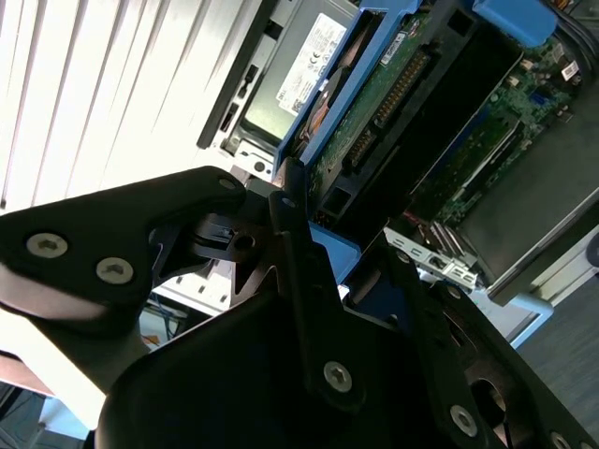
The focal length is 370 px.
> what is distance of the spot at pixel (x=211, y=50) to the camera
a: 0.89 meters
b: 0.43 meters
b
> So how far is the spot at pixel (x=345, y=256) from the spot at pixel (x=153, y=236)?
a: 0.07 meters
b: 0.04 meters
a
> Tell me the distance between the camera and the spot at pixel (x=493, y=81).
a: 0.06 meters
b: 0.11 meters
b
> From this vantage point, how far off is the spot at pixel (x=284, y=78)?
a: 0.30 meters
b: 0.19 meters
a
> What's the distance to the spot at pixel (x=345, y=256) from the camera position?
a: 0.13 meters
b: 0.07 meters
a
